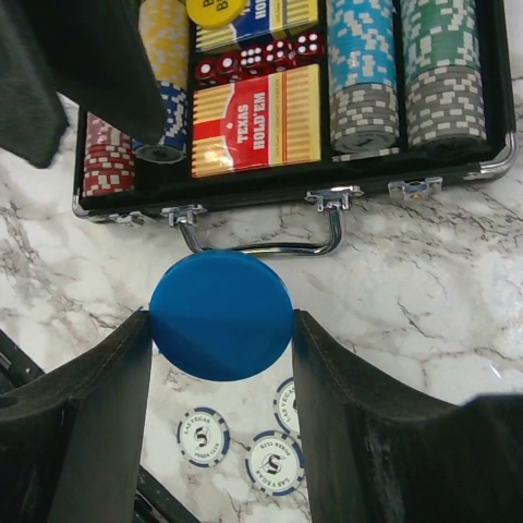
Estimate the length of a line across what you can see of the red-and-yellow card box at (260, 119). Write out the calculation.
True size ≈ 9.0 cm
Endpoints: (193, 129), (319, 112)
Size in the image = sqrt((319 - 193)^2 + (129 - 112)^2) = 127 px
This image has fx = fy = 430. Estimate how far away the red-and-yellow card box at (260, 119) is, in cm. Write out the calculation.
Depth = focal length * true size / size in the image = 430 * 9.0 / 127 = 30.5 cm
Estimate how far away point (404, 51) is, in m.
0.248
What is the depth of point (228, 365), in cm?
15.0
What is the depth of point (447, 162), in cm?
23.0
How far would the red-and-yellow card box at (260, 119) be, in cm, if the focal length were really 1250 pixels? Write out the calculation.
Depth = focal length * true size / size in the image = 1250 * 9.0 / 127 = 88.6 cm
